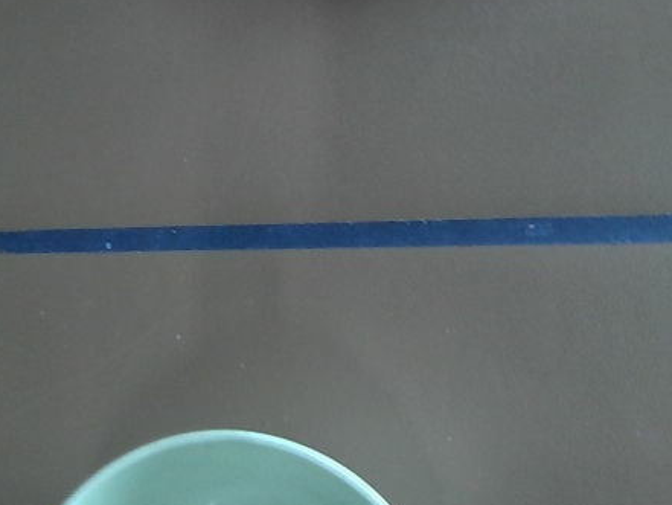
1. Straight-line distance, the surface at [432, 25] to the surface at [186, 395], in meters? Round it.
about 0.17 meters
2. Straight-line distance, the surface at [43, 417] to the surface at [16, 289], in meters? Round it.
about 0.05 meters
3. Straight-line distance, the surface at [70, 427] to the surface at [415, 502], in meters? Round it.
about 0.14 meters
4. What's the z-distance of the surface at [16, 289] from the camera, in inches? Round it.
about 11 inches
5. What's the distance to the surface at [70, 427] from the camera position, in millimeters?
about 277 millimeters
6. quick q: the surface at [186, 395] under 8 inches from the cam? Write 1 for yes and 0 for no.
0
